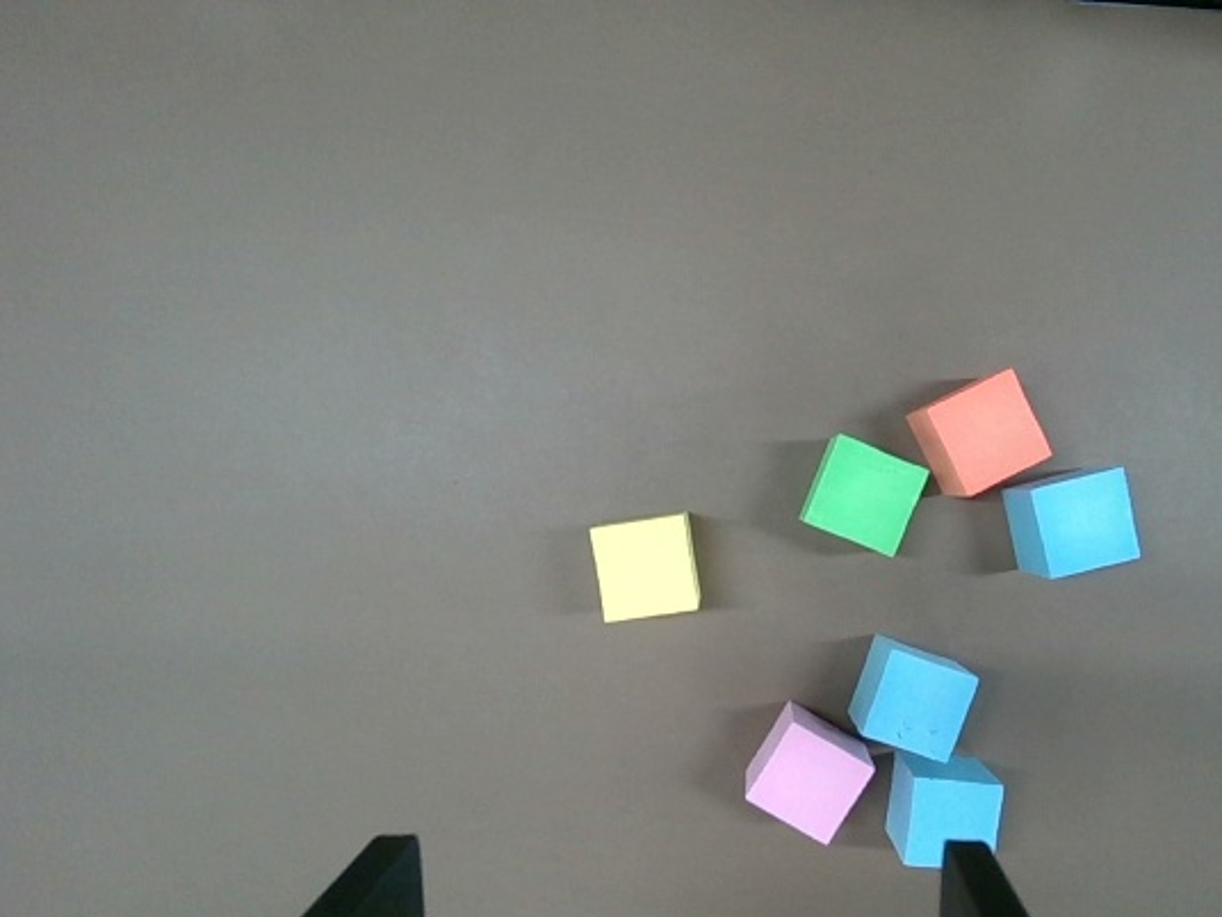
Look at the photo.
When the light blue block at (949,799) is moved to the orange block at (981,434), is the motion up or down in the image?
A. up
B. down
A. up

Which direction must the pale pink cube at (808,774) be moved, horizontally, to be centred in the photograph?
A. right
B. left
B. left

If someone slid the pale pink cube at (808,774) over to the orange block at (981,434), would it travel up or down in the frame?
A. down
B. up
B. up

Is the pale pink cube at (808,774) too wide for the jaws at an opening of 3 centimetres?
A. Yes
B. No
A. Yes

